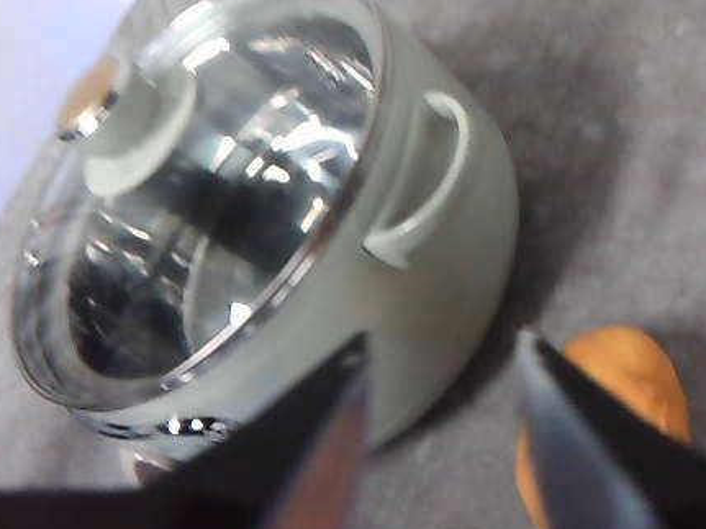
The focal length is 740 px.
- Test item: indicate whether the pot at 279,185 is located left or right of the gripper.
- Left.
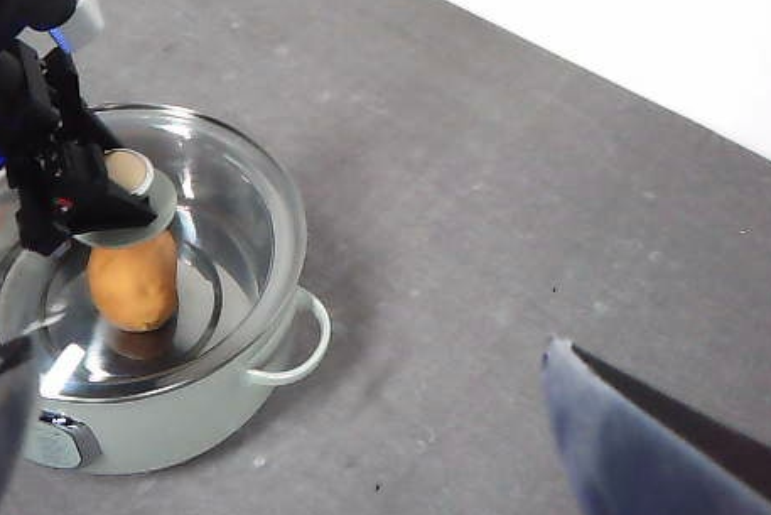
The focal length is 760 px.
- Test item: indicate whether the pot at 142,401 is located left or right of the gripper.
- Left.
